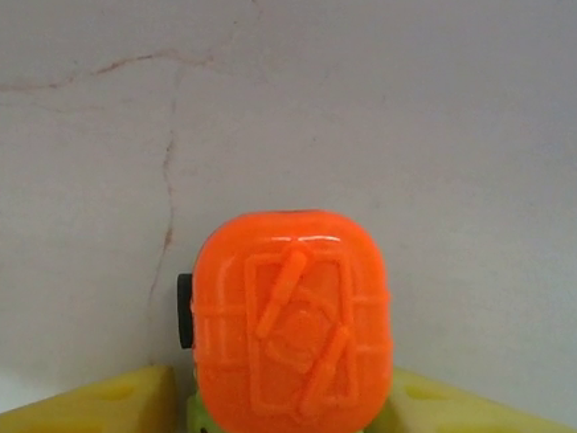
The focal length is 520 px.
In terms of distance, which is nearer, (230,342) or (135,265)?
(230,342)

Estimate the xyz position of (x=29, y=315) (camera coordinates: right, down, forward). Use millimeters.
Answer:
(-47, 18, 93)

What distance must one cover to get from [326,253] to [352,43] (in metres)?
0.055

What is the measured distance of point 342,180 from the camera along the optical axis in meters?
0.101

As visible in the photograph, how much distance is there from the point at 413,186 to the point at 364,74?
0.024m

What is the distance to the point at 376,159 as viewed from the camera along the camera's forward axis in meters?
0.102

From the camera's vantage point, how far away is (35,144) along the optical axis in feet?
0.310

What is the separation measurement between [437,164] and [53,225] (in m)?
0.074

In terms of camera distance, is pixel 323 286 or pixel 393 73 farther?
pixel 393 73

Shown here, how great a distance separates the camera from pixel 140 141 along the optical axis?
0.318 ft

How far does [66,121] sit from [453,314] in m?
0.083

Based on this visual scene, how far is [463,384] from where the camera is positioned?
0.102 metres

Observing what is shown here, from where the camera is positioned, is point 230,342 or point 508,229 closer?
point 230,342

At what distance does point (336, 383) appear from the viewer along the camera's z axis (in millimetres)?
64

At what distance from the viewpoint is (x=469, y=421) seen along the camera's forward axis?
7.2 centimetres

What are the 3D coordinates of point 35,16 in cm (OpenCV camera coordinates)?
(-4.9, -3.8, 9.6)

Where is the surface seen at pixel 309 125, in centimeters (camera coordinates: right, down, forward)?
(0.4, -1.8, 10.1)

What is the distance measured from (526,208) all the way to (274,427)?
7.0 cm

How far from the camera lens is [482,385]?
0.102 meters

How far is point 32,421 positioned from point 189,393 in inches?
1.24

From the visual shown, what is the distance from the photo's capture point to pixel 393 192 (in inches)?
4.03
